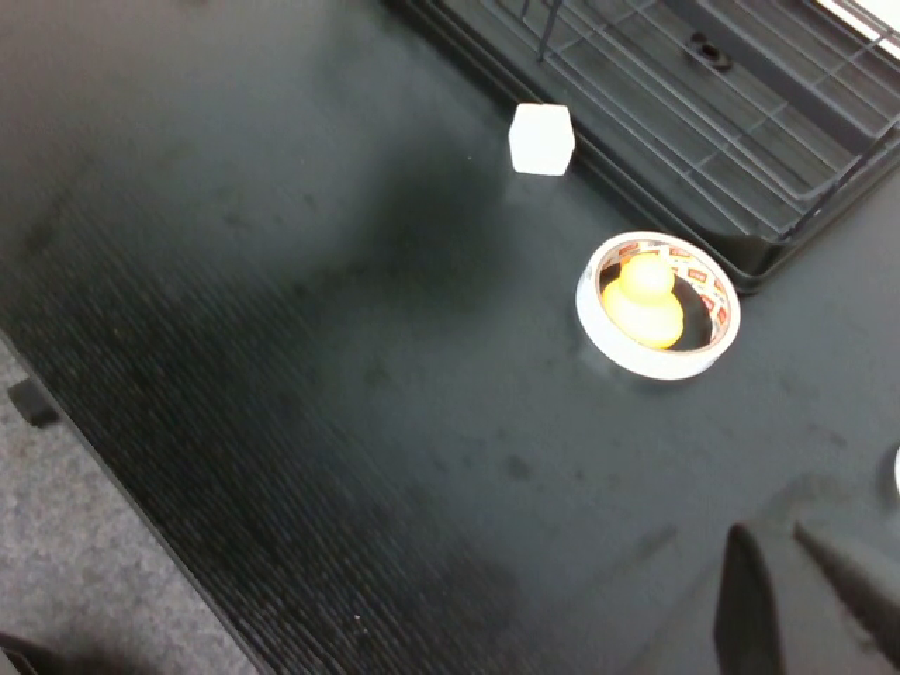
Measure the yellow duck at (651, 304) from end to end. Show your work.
Physical size ≈ 5.0 cm
Endpoints: (620, 274), (680, 333)
Apparent size = sqrt((680 - 620)^2 + (333 - 274)^2) = 84 px
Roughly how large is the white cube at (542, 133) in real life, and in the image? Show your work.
Physical size ≈ 4.5 cm
Endpoints: (542, 104), (542, 175)
Apparent size = 175 - 104 = 71 px
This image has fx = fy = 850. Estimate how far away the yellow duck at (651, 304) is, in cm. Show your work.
Distance = focal length * physical size / apparent size = 850 * 5.0 / 84 = 50.6 cm
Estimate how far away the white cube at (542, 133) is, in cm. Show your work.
Distance = focal length * physical size / apparent size = 850 * 4.5 / 71 = 53.9 cm
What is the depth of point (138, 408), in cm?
42.7
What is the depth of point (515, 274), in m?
0.52
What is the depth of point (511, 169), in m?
0.56
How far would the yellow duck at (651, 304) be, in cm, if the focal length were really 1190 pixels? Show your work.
Distance = focal length * physical size / apparent size = 1190 * 5.0 / 84 = 70.8 cm
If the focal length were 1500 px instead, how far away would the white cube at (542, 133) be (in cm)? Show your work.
Distance = focal length * physical size / apparent size = 1500 * 4.5 / 71 = 95.1 cm
